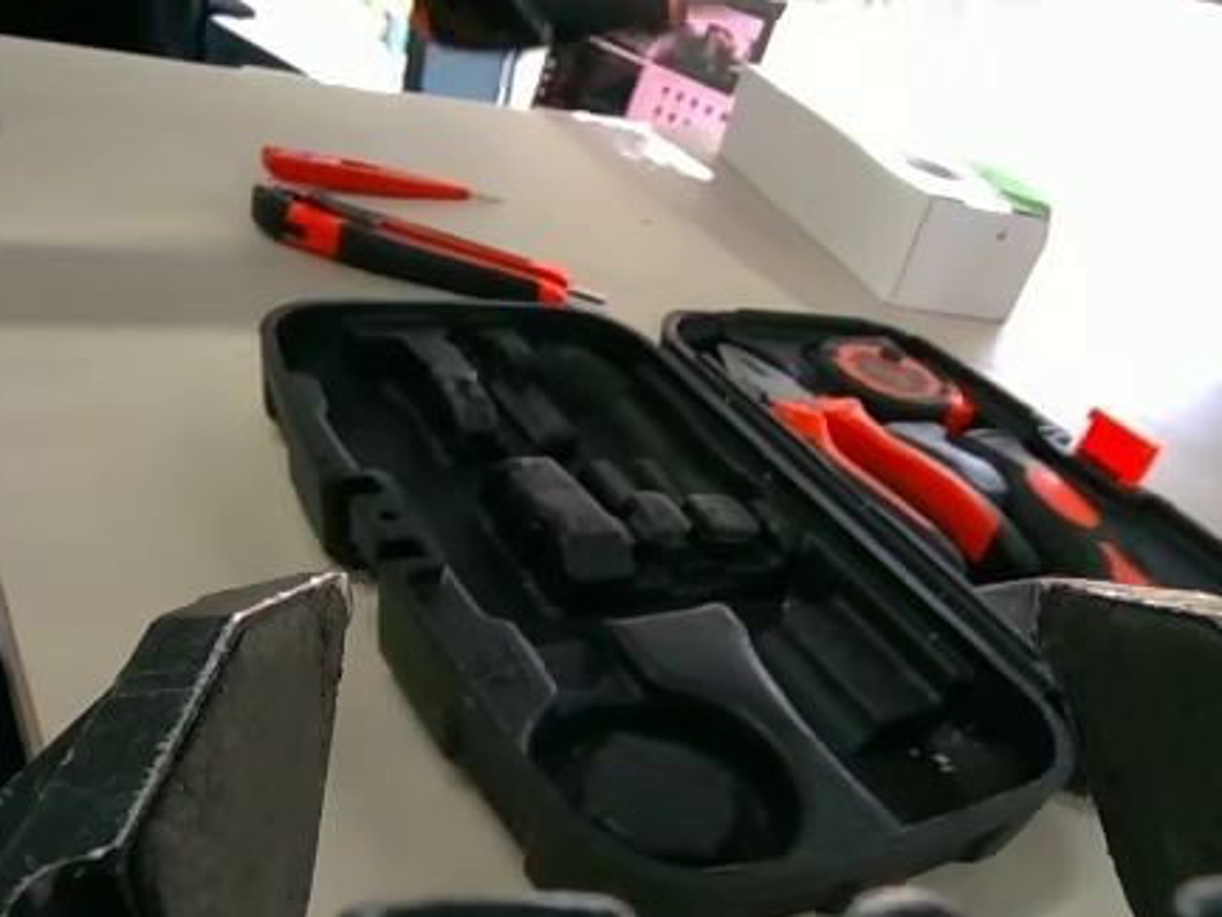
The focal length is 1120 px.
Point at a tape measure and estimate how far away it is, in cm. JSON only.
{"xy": [881, 376], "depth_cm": 44.9}
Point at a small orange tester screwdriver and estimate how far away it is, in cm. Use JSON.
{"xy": [373, 181], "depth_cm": 53.7}
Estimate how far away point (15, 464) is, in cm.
29.6
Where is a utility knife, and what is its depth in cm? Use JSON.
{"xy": [410, 238], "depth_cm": 46.2}
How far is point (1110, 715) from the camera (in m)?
0.089
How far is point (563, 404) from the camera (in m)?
0.373
